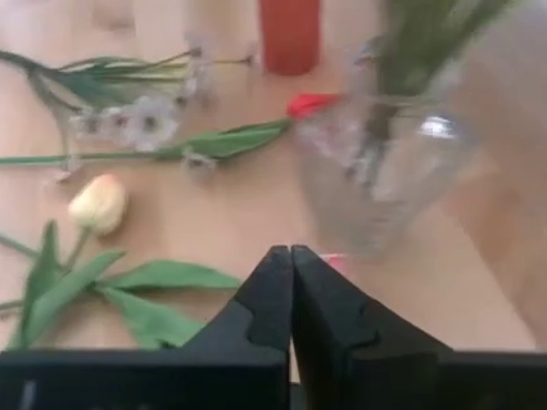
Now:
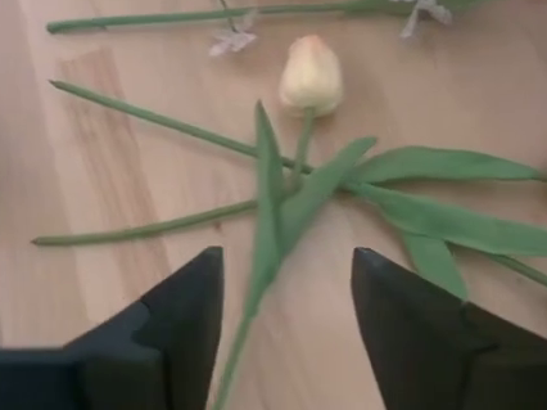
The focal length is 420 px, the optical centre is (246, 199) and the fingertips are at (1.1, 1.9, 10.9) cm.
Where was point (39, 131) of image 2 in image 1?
out of view
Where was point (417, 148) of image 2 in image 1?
[165, 261]
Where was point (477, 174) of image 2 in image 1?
[190, 282]
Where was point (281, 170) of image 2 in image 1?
[53, 274]
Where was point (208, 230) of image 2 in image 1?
out of view
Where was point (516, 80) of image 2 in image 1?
[268, 211]
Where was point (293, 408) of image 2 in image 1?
out of view
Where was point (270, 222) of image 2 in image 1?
[22, 314]
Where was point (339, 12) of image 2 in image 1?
[149, 159]
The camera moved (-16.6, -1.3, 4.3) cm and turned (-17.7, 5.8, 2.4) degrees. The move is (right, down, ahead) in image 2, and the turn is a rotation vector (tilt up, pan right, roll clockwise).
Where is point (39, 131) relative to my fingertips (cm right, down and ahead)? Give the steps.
In image 1: out of view, so can't triangulate
Depth ~ 23.4 cm
Right of the camera ~ -11.7 cm
Down from the camera ~ -3.8 cm
From the fingertips = (right, down, depth) - fingertips = (-11.7, -3.8, 23.4) - (1.1, 1.9, 10.9) = (-12.8, -5.7, 12.5) cm
Would closing now pinch that exact spot? no
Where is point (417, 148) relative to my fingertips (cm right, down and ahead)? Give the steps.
In image 1: (165, 261)
Lens distortion: small
With the camera's turn undone = (165, 261) rotated by (17.7, -5.8, -2.4) degrees = (119, 134)
Shift in x = 119 - 417 = -298 px
Pixels from centre = 119 - 246 = -127 px
Depth = (focal length * move right - pixels from centre * move ahead) / shift = (420 * (-16.6) - (-127) * 4.3) / (-298) = (-6972 - (-546.1)) / (-298) = -6425.9 / (-298) = 21.6 cm
Right of the camera = (x - centre x) * depth / focal length = (417 - 246) * 21.6 / 420 = 8.8 cm
Down from the camera = (y - centre y) * depth / focal length = (148 - 199) * 21.6 / 420 = -2.6 cm
From the fingertips = (right, down, depth) - fingertips = (8.8, -2.6, 21.6) - (1.1, 1.9, 10.9) = (7.7, -4.5, 10.7) cm
Would closing now pinch that exact spot? no
